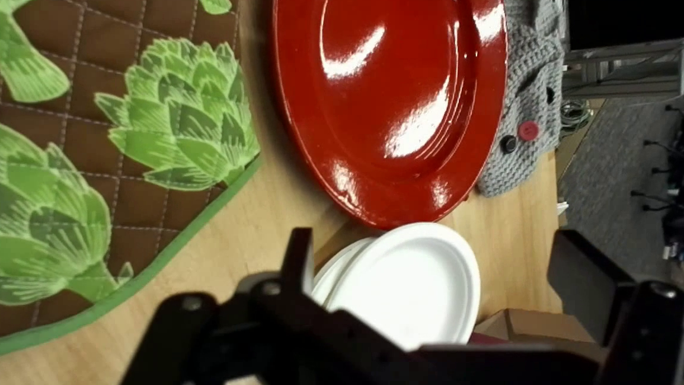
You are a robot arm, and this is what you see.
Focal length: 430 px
I need to know: is the surface at [29, 197] nearer the camera than the surface at [604, 85] is? Write 1 for yes and 0 for no.
1

Check whether the distance from the camera to the surface at [648, 89] is below 10 feet. Write 1 for yes and 0 for no.
1

How far from the camera would you say the surface at [110, 302] is?
Approximately 0.6 feet

